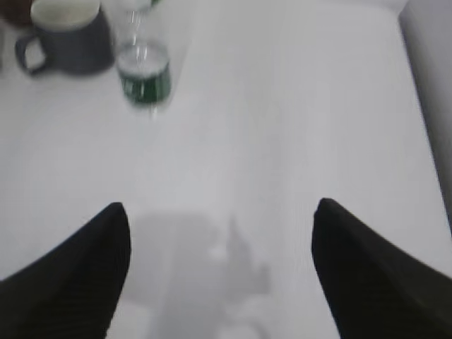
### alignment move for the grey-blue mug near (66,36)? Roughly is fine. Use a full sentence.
Getting the TCP in line with the grey-blue mug near (66,36) takes 16 centimeters to the left and 4 centimeters up.

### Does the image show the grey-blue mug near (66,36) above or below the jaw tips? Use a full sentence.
The grey-blue mug near (66,36) appears above the jaw tips in the image.

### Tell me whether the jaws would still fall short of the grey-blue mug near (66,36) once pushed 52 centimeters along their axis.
no

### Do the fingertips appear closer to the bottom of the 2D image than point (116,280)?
No.

